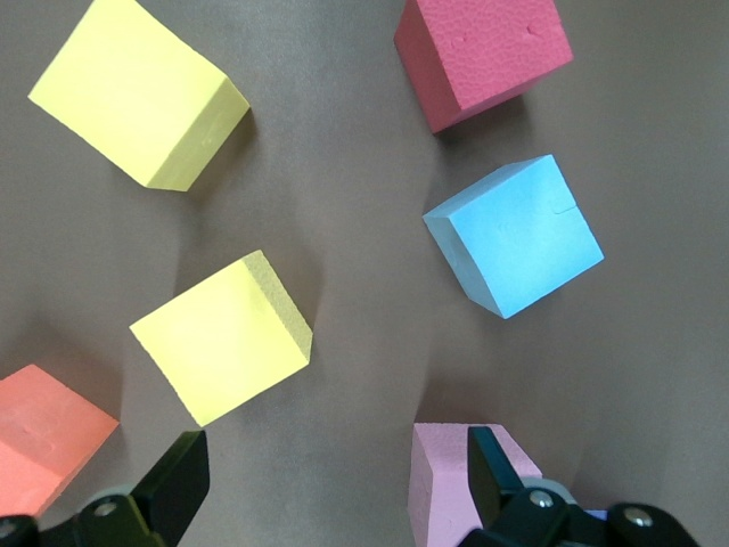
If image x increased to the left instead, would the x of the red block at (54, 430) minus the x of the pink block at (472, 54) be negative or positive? positive
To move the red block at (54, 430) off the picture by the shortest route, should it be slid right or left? left
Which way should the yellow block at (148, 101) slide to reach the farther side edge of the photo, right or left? right
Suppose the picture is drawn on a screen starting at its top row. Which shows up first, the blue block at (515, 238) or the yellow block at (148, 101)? the yellow block
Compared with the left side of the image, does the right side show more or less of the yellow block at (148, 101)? less
